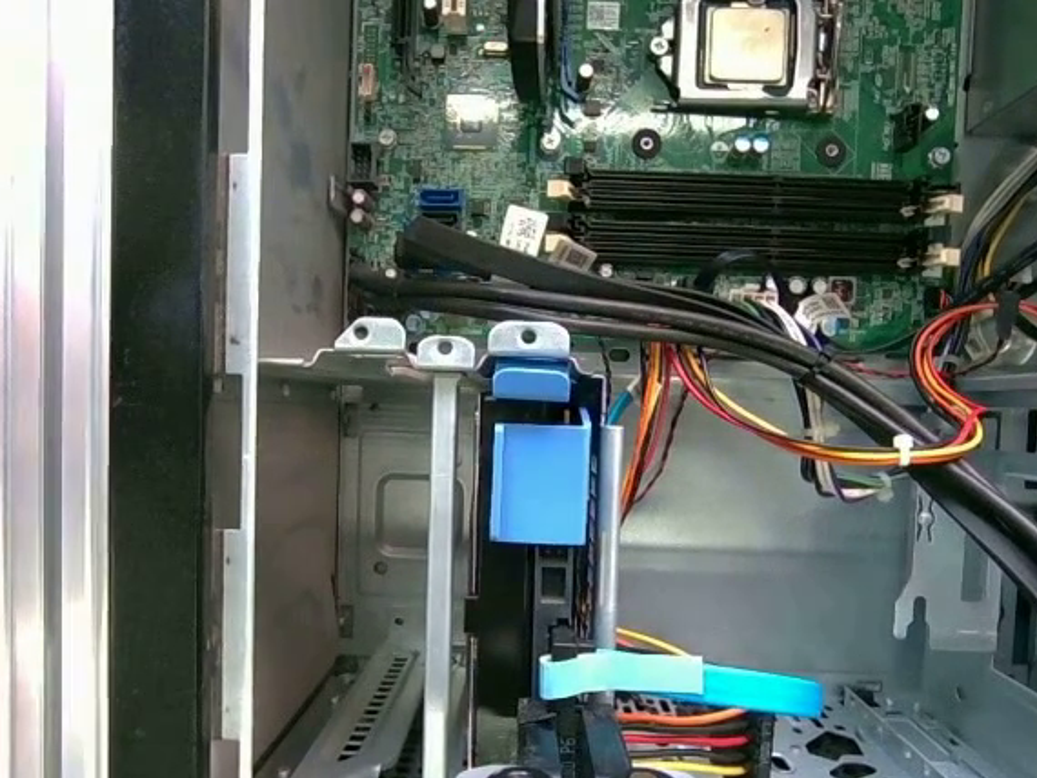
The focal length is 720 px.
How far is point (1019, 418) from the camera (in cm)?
25.0
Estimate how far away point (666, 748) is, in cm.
16.3
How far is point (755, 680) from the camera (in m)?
0.158
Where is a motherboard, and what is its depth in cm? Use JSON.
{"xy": [626, 137], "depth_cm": 29.1}
